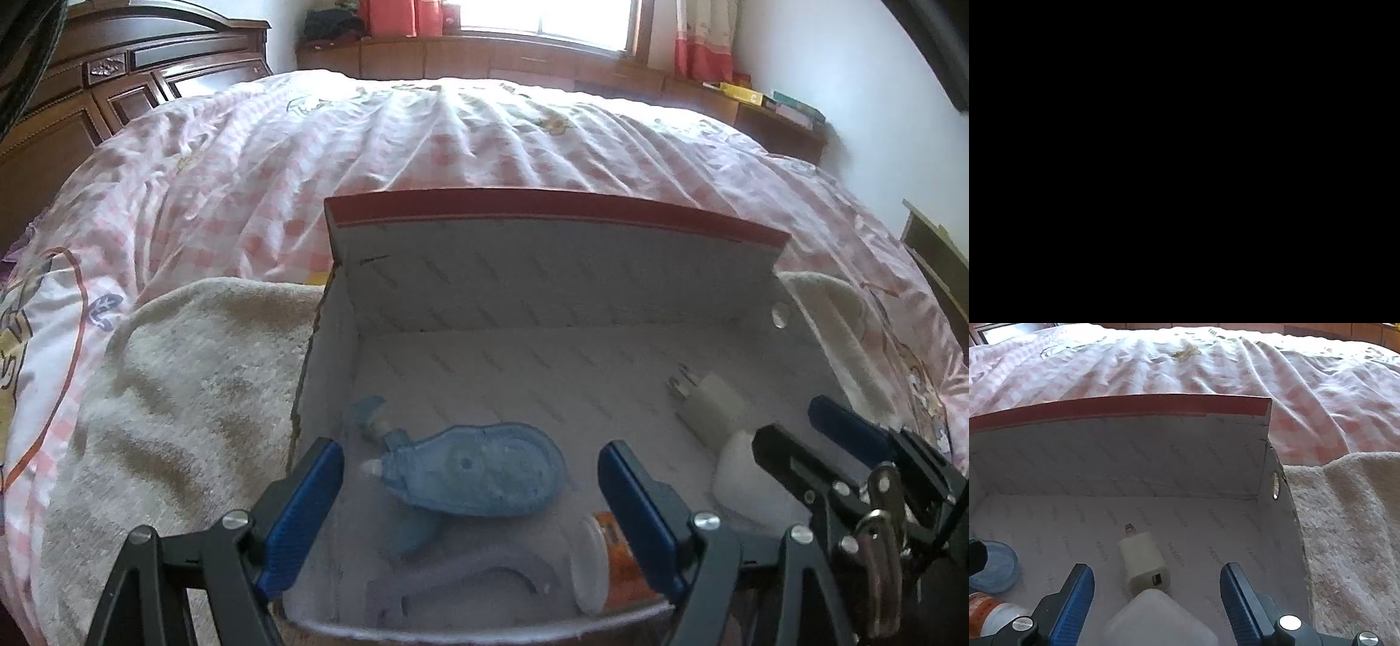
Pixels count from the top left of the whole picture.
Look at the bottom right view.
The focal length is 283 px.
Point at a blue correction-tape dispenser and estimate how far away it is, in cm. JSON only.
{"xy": [998, 564], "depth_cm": 17.6}
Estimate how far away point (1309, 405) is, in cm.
29.5
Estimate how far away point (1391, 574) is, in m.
0.14
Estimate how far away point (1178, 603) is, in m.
0.16
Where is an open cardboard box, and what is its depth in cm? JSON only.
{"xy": [1113, 455], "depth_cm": 21.2}
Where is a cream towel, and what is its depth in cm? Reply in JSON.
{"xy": [1387, 555], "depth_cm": 15.1}
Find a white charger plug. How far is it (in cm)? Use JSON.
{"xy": [1145, 569], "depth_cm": 15.3}
